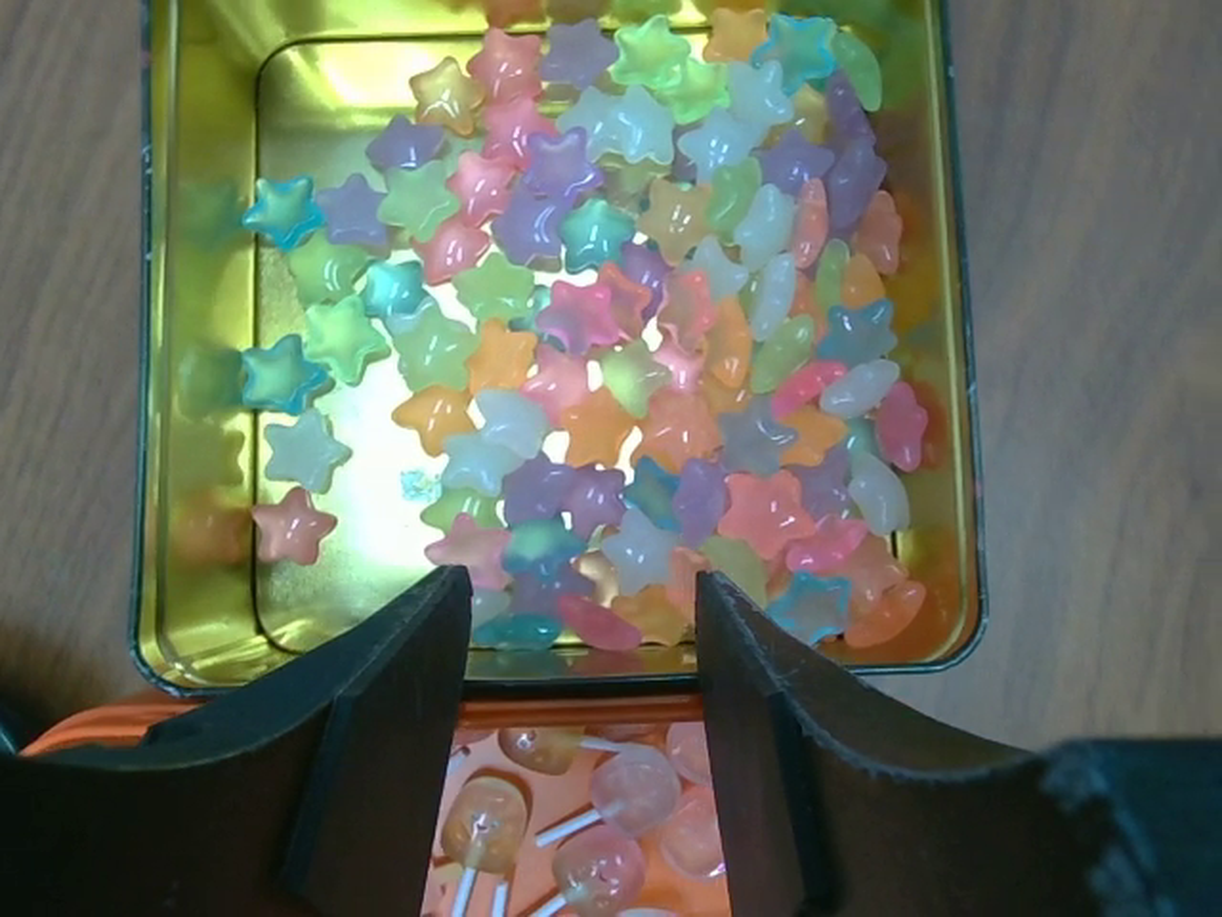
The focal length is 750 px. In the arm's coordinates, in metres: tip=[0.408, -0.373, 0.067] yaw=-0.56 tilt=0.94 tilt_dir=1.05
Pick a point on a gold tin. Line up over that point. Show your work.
Gold tin: at (264, 86)
Going straight down, the gripper lands at: (597, 576)
Error right in the image: about -0.093 m
Error up in the image: about 0.134 m
Image right, in the arm's axes = (cos(yaw), sin(yaw)) = (cos(-0.56), sin(-0.56)) = (0.847, -0.531)
Image up, in the arm's axes = (-sin(yaw), cos(yaw)) = (0.531, 0.847)
Move = error right * image right + error up * image up = -0.093 * (0.847, -0.531) + 0.134 * (0.531, 0.847) = (-0.008, 0.163) m
Target = tip + move = (0.408, -0.373) + (-0.008, 0.163) = (0.400, -0.210) m
Length of the move = sqrt((-0.008)^2 + 0.163^2) = 0.163 m
Lined up already (within 0.02 m)? 0.163 >= 0.02, so no
